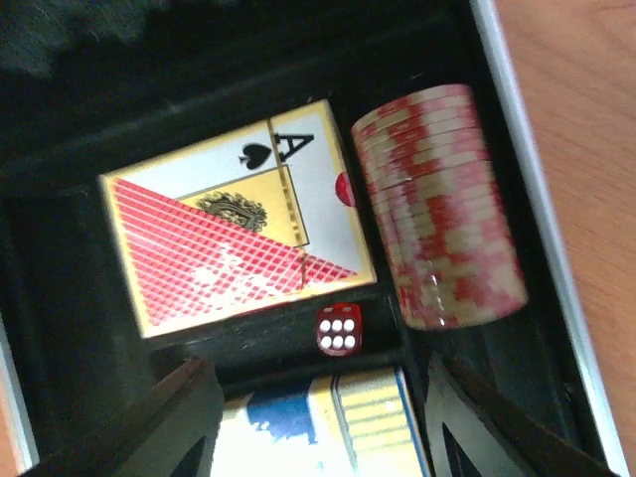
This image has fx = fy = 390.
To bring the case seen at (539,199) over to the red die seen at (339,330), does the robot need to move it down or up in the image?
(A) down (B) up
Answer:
A
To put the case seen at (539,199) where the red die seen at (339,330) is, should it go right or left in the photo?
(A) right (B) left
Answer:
B
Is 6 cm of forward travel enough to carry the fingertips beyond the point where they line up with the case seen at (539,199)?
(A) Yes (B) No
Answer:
A
